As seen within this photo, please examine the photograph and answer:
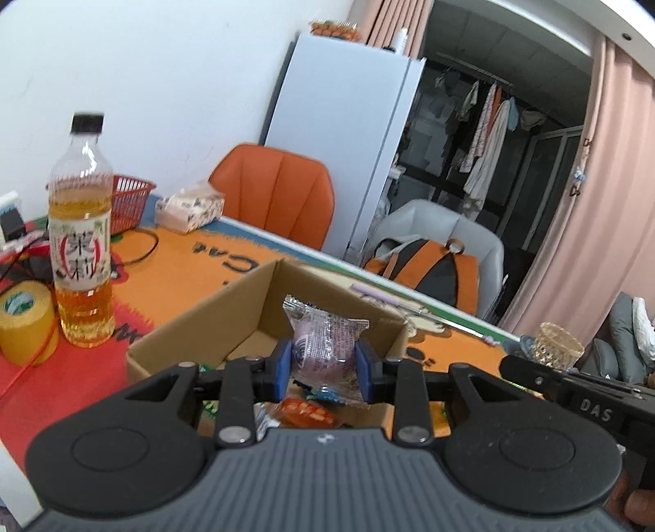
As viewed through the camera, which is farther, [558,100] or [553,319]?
[558,100]

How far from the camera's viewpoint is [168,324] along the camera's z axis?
0.600 feet

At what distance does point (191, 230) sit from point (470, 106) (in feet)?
8.407

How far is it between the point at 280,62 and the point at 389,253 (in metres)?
0.911

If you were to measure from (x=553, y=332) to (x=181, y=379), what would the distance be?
0.693 meters

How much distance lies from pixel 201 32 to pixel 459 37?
2.386 metres

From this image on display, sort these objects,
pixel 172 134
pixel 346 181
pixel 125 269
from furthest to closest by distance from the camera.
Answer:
pixel 346 181 > pixel 172 134 > pixel 125 269

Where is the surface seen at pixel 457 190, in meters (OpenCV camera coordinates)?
(1.427, -0.891, 3.008)

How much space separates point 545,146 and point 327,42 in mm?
2583

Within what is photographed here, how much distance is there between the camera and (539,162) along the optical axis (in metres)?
2.381

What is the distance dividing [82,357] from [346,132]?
113.9 centimetres

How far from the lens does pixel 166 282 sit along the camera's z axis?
0.393 metres

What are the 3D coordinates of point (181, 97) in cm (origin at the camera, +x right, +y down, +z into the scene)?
(-40.6, -49.7, 68.8)

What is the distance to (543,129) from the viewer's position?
7.344 ft

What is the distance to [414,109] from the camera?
2.955 m

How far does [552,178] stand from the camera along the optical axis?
6.661 feet

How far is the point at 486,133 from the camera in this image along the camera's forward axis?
211.6 cm

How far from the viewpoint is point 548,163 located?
7.087 feet

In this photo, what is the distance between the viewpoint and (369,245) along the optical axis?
1.020 m

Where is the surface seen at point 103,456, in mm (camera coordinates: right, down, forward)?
(-46, 38, 42)

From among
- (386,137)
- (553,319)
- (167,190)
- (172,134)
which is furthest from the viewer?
(553,319)

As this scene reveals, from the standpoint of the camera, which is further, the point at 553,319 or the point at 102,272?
the point at 553,319

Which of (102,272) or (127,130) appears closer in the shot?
(102,272)
